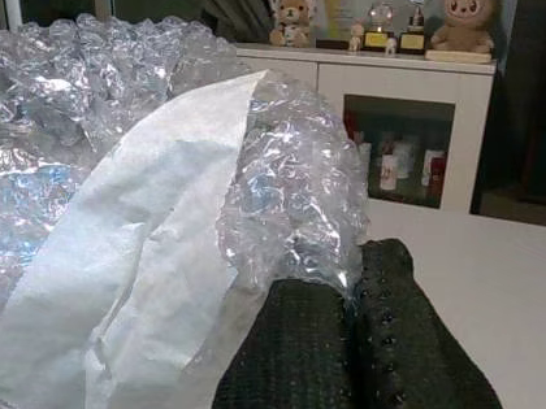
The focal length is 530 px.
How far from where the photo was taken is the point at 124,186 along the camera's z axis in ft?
0.366

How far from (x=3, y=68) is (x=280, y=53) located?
1.073 metres

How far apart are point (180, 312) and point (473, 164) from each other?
104.9cm

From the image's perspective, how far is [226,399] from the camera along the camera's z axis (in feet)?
0.206

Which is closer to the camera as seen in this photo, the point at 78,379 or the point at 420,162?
the point at 78,379

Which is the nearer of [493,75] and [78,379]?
[78,379]

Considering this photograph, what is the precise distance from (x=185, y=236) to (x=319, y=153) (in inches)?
1.23

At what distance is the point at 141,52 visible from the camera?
0.440 feet

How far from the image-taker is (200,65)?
0.134 meters

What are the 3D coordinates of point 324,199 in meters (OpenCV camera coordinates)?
(0.010, -0.001, 0.097)

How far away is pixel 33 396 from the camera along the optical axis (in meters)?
0.118

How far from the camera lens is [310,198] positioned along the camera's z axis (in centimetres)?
9.8

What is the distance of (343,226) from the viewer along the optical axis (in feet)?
0.304

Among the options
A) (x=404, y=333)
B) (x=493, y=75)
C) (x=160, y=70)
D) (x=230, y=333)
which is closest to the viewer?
(x=404, y=333)

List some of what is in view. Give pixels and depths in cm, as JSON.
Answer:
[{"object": "crumpled bubble wrap", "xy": [78, 135], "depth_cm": 12.6}]

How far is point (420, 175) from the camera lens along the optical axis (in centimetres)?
116.2

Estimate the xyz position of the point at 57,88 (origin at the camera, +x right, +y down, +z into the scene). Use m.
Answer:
(-0.051, -0.027, 0.127)
